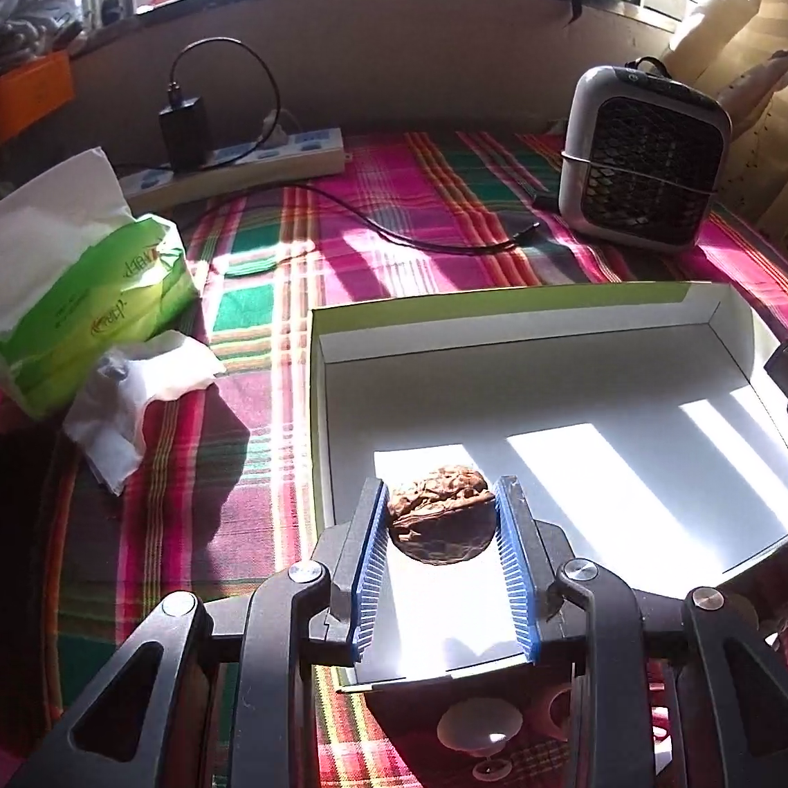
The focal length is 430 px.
Q1. Let's figure out how wide the wrinkled brown walnut at (x=441, y=520) is. Use cm. No need to be exact.
A1. 3

Q2. So how far away from us is the wrinkled brown walnut at (x=441, y=520) in this picture in cm? No need to be exact.
A2. 10

